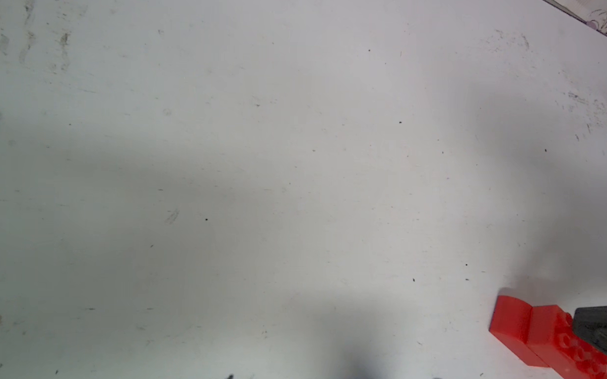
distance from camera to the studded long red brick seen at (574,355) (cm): 21.0
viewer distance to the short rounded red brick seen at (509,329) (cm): 23.9
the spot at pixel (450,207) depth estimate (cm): 27.3
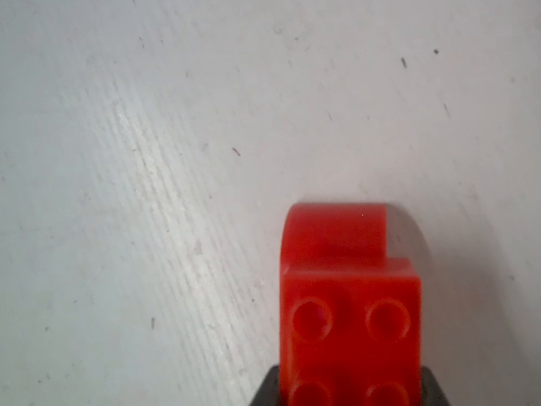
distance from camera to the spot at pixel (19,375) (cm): 15.9
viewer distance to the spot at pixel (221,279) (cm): 13.6
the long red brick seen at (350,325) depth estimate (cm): 7.7
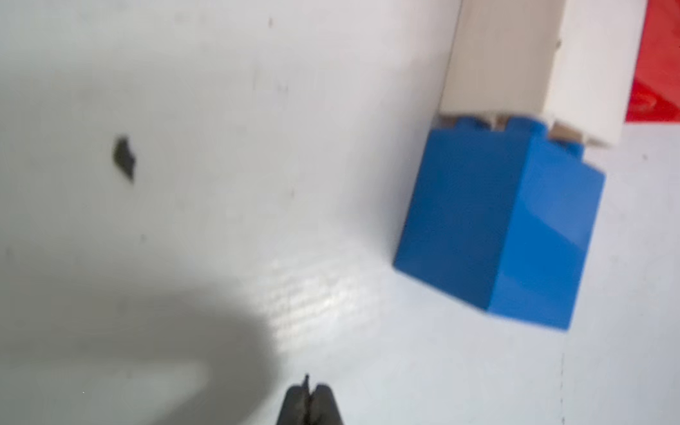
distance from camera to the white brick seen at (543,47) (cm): 9.9
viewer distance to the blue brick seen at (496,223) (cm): 10.0
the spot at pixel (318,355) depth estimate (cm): 11.4
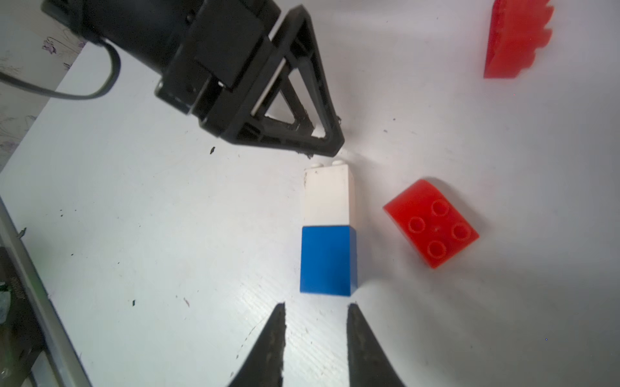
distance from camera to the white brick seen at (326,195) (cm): 14.7
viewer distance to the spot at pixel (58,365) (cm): 22.5
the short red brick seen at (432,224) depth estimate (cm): 13.1
